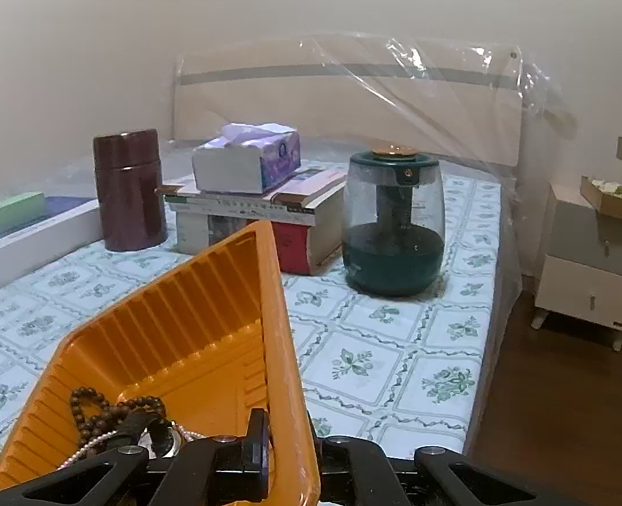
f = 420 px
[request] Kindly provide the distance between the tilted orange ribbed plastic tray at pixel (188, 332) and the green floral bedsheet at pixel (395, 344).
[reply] The vector from the tilted orange ribbed plastic tray at pixel (188, 332) to the green floral bedsheet at pixel (395, 344) has a length of 7.5 inches.
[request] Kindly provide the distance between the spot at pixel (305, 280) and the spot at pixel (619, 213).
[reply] The vector from the spot at pixel (305, 280) to the spot at pixel (619, 213) has a length of 43.4 inches.
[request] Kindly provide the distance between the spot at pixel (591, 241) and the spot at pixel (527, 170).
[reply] The vector from the spot at pixel (591, 241) to the spot at pixel (527, 170) has a length of 15.3 inches.
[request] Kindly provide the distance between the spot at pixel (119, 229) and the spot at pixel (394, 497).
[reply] The vector from the spot at pixel (119, 229) to the spot at pixel (394, 497) has a length of 25.4 inches.
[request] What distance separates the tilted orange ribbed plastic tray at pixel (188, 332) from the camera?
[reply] The estimated depth of the tilted orange ribbed plastic tray at pixel (188, 332) from the camera is 12.8 inches.
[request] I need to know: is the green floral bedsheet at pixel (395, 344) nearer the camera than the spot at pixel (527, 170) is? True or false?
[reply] True
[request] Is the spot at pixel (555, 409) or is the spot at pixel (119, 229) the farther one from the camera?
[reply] Measured from the camera, the farther of the spot at pixel (555, 409) and the spot at pixel (119, 229) is the spot at pixel (555, 409).
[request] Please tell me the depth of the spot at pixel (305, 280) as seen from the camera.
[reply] The spot at pixel (305, 280) appears at a camera distance of 20.6 inches.
